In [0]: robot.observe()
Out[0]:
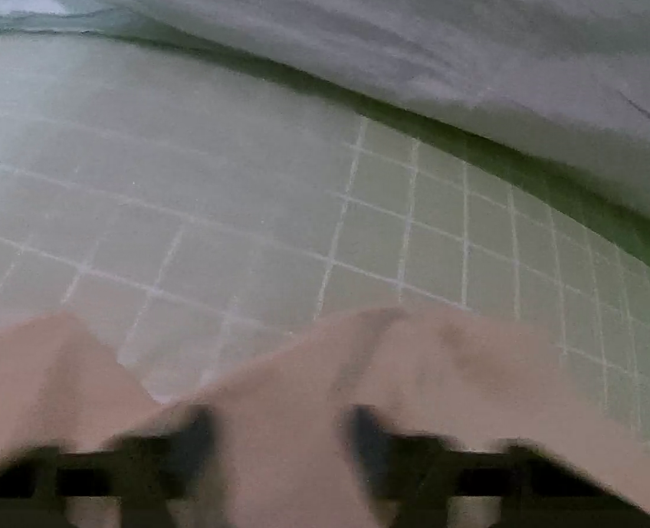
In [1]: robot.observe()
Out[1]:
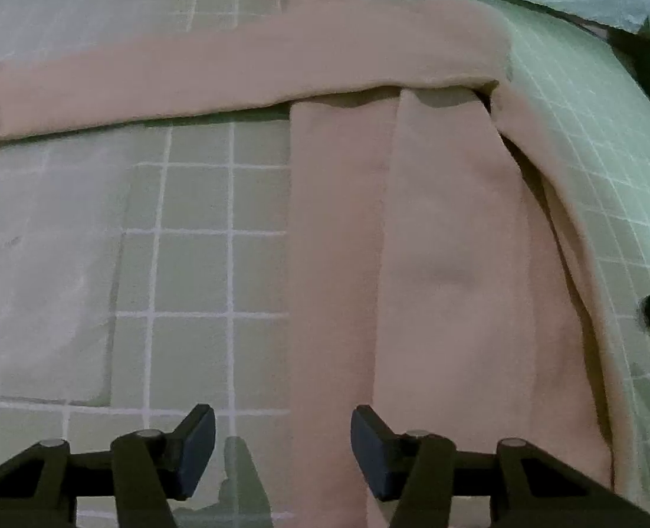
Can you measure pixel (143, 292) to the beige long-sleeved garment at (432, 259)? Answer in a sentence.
In the real scene, pixel (143, 292) and the beige long-sleeved garment at (432, 259) are separated by 144 millimetres, point to point.
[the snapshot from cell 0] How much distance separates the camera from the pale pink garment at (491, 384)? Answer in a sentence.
In camera coordinates, the pale pink garment at (491, 384) has a depth of 175 millimetres.
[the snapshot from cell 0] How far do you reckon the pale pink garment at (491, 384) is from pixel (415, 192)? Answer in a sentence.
Between the pale pink garment at (491, 384) and pixel (415, 192), the distance is 113 millimetres.
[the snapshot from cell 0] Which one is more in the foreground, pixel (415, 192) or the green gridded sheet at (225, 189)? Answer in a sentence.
In the depth comparison of pixel (415, 192) and the green gridded sheet at (225, 189), the closer one is the green gridded sheet at (225, 189).
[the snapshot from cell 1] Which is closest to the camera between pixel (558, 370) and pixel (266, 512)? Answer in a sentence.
Between pixel (558, 370) and pixel (266, 512), the one closer to the camera is pixel (266, 512).
